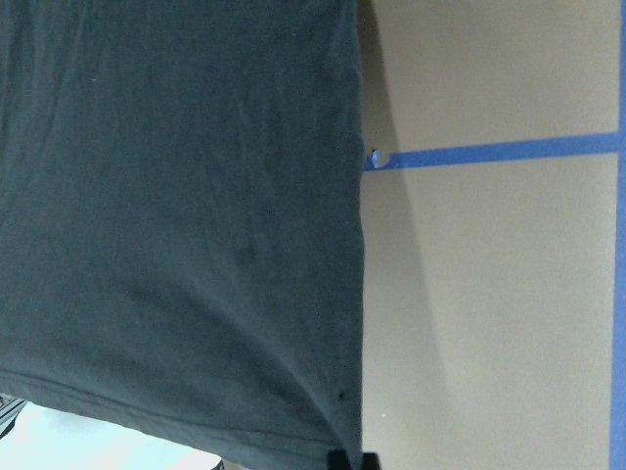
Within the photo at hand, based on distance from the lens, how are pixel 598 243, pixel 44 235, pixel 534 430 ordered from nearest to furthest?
pixel 598 243, pixel 534 430, pixel 44 235

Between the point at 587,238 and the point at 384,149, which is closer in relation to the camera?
the point at 587,238

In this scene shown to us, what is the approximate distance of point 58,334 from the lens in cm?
32.5

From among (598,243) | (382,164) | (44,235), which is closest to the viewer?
(598,243)

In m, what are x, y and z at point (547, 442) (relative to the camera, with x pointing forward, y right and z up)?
(0.309, 0.160, -0.143)

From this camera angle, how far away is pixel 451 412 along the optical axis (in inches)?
13.36

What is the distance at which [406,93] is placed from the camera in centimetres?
24.7

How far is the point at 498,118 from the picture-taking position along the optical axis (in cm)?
23.0

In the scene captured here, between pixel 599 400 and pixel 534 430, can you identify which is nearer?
pixel 599 400

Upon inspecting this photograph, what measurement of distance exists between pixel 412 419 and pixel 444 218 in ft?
0.602

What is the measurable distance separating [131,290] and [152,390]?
6.7 centimetres

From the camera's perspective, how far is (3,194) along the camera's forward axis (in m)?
0.362

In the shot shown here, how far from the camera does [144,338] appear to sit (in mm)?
286

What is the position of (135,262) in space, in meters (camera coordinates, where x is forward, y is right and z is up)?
(0.300, -0.119, -0.019)

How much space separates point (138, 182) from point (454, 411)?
0.280 m

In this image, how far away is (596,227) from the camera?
231mm

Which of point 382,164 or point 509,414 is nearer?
point 382,164

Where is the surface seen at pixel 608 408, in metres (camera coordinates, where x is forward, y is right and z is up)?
(0.273, 0.179, -0.106)

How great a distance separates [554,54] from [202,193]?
0.201 metres

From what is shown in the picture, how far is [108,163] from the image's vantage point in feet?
1.032

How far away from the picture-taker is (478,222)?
0.260 m

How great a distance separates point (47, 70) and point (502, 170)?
0.324 metres

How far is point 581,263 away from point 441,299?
85 millimetres
